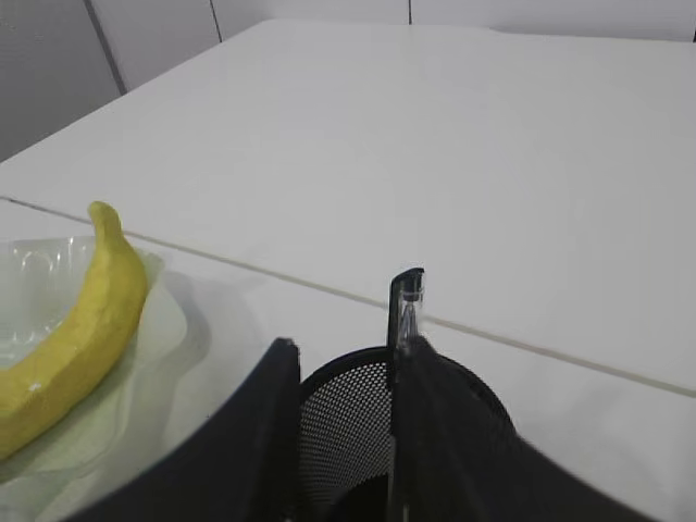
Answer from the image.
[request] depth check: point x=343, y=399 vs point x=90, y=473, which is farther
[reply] The farther one is point x=90, y=473.
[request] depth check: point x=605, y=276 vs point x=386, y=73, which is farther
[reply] The farther one is point x=386, y=73.
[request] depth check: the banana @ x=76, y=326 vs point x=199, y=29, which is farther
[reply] The farther one is point x=199, y=29.
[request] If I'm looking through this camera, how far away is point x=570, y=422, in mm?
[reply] Estimated at 289 mm.
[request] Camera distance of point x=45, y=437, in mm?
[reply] About 315 mm.
